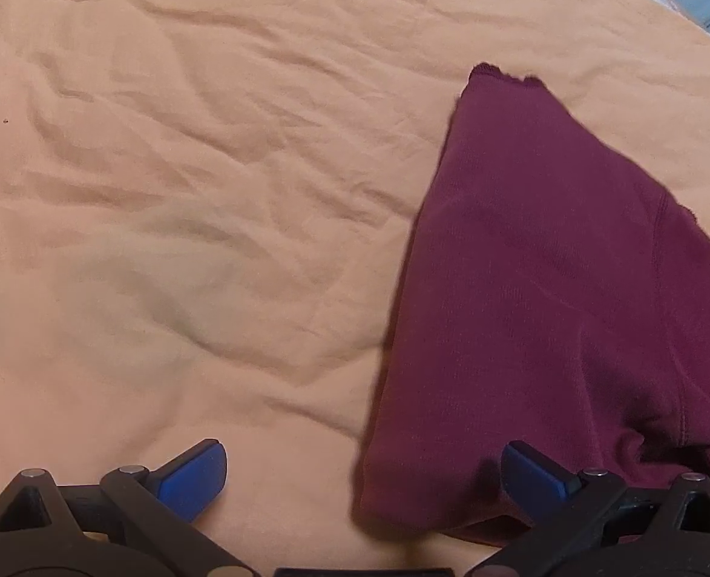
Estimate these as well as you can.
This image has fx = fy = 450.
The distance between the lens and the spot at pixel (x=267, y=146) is 239 mm.
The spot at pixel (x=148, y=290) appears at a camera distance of 202 mm.
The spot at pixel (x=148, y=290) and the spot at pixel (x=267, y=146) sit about 100 mm from each other.
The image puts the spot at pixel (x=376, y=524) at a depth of 193 mm.
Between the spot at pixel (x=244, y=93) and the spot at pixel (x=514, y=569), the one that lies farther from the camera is the spot at pixel (x=244, y=93).
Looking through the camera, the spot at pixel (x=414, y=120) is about 271 mm away.
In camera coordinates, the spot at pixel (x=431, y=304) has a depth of 191 mm.
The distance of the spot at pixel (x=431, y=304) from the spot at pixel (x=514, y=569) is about 138 mm.
